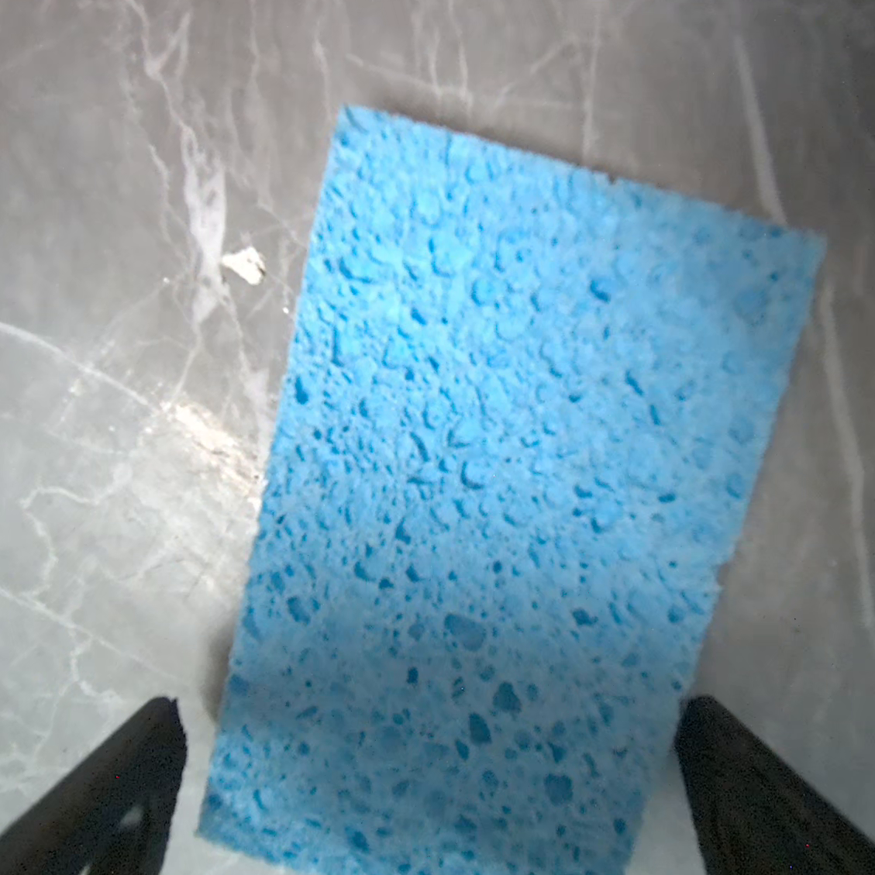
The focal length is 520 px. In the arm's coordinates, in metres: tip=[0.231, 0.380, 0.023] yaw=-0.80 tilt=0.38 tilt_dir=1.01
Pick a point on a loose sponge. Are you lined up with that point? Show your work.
Loose sponge: pixel (485, 493)
Where the gripper would land: (432, 724)
Offset right in the picture ≈ 0.009 m
Offset up in the picture ≈ 0.042 m
Picture right, in the arm's axes = (cos(yaw), sin(yaw)) = (cos(-0.80), sin(-0.80)) = (0.697, -0.717)
Picture up, in the arm's axes = (-sin(yaw), cos(yaw)) = (0.717, 0.697)
Move = offset right × picture right + offset up × picture up = 0.009 × (0.697, -0.717) + 0.042 × (0.717, 0.697) = (0.036, 0.023) m
Goal = tip + move = (0.231, 0.380) + (0.036, 0.023) = (0.267, 0.403) m
Length of the move = √(0.036² + 0.023²) = 0.043 m
Lined up (within 0.02 m)? 0.043 ≥ 0.02, so no
